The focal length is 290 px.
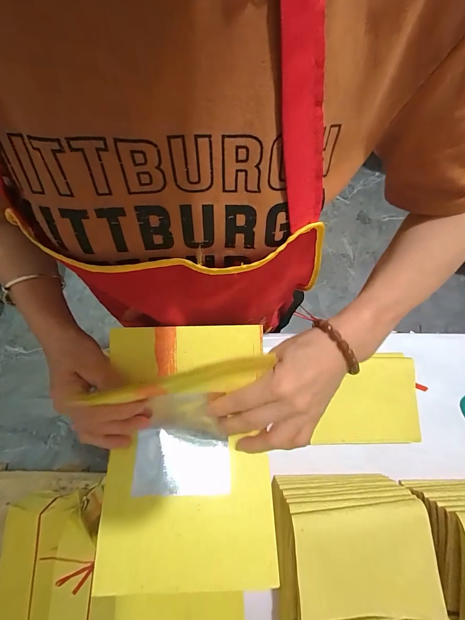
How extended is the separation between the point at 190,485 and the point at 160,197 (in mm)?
256

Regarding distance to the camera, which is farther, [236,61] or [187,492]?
[187,492]

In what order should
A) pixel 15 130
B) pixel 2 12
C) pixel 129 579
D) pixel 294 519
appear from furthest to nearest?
pixel 294 519, pixel 129 579, pixel 15 130, pixel 2 12

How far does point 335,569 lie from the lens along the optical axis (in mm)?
312

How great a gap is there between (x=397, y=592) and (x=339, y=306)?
119.8 cm

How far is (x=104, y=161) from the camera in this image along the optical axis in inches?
5.97

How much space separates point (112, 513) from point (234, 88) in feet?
1.074

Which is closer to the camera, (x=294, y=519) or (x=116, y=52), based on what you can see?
(x=116, y=52)

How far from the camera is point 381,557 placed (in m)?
0.318

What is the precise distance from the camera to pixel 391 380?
439 millimetres

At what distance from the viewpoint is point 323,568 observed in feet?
1.021

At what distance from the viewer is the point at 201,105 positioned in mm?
137

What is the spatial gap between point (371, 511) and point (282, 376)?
0.231 meters

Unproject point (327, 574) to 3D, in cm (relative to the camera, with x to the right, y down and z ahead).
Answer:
(10.3, 28.7, 31.0)

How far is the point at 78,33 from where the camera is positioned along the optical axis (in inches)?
4.46

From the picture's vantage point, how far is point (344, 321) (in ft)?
0.811

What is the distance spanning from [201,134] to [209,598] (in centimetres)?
52.2

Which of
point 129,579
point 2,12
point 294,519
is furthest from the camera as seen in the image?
point 294,519

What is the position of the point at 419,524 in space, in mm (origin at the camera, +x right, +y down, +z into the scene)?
(212, 242, 323)

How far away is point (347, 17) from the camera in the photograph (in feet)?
0.424

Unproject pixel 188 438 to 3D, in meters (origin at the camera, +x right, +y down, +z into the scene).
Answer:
(-0.044, 0.128, 0.283)

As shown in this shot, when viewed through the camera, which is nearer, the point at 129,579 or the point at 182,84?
the point at 182,84

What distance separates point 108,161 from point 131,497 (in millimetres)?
273
